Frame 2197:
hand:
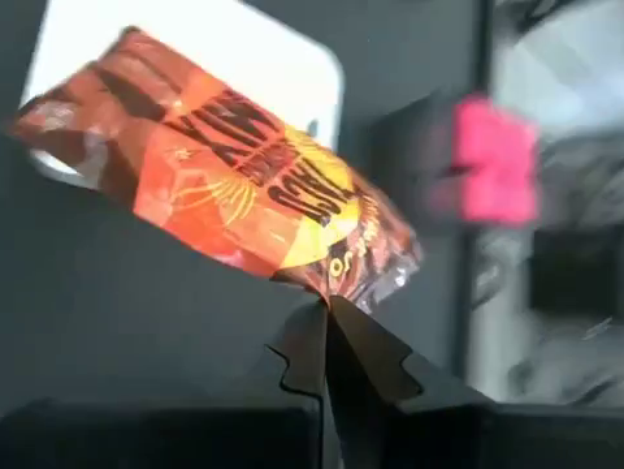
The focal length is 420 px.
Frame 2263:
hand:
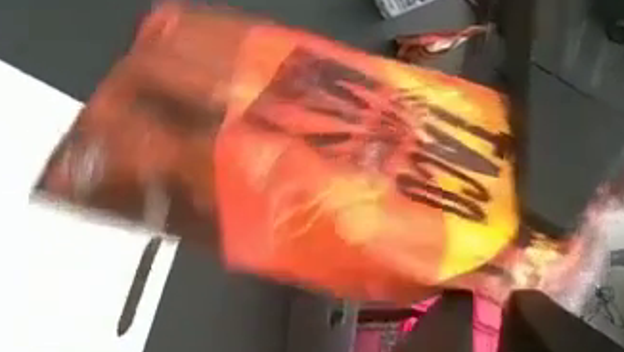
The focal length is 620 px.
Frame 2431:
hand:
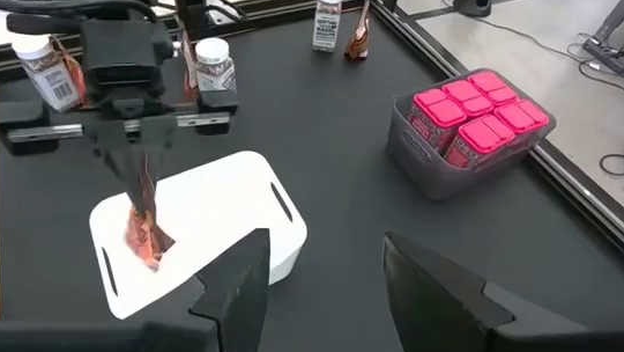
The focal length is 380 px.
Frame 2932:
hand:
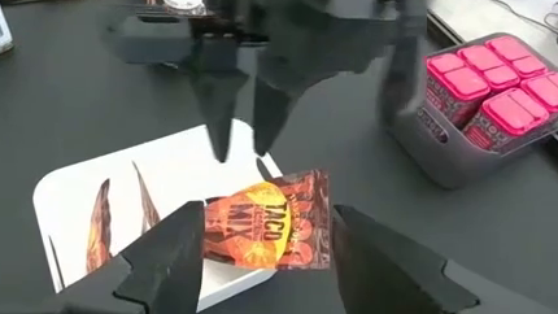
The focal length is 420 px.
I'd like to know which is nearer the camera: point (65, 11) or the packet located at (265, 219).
packet located at (265, 219)
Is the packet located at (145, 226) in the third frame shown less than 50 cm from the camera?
yes
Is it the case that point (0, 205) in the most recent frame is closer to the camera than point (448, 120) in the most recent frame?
yes
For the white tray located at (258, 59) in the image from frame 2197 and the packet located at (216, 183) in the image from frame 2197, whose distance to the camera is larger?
white tray
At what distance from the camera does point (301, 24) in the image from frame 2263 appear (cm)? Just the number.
54.5
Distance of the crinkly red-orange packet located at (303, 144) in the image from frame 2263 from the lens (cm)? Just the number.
12.1
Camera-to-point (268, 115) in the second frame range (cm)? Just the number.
12.4
